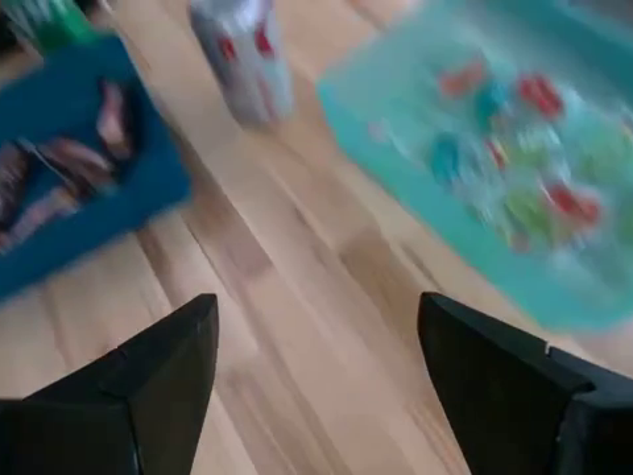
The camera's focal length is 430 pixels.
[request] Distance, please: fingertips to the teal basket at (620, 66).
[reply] 348 millimetres.
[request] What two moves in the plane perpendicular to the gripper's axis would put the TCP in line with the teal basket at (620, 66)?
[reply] Right: 239 millimetres and up: 65 millimetres.
